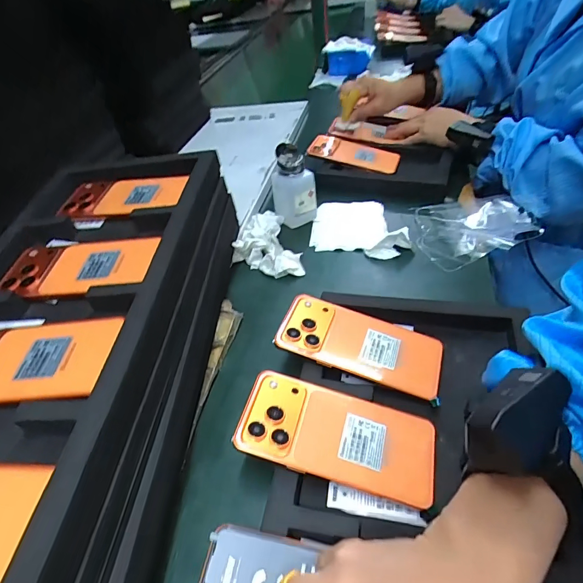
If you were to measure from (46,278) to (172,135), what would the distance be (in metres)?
0.538

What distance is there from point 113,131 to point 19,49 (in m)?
0.158

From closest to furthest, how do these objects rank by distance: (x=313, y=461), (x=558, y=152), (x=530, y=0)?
(x=313, y=461)
(x=558, y=152)
(x=530, y=0)

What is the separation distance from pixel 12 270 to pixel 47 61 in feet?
1.276

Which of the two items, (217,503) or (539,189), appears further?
(539,189)

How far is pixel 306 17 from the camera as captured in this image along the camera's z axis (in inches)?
38.26

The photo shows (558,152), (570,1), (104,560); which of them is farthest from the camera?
(570,1)

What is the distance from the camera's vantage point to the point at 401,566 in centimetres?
20.5

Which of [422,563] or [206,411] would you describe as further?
[206,411]

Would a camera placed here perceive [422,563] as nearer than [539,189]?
Yes

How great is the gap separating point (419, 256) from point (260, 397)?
0.309m

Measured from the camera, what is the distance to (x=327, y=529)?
0.288 meters

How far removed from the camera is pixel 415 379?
14.78 inches

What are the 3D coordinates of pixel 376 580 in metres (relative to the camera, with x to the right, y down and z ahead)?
(0.044, 0.151, 0.203)

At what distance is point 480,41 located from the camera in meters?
0.643

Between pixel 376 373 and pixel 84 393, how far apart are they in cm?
25.2

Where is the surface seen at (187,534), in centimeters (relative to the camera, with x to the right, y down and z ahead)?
(-8.4, 19.7, 31.6)

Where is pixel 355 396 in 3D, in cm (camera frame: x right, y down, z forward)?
(6.0, 9.8, 36.1)

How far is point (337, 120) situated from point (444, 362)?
1.580 feet

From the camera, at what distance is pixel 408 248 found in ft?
1.796

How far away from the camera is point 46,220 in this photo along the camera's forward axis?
439 millimetres

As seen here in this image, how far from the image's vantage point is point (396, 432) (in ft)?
1.115

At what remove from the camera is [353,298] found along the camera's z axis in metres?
0.457
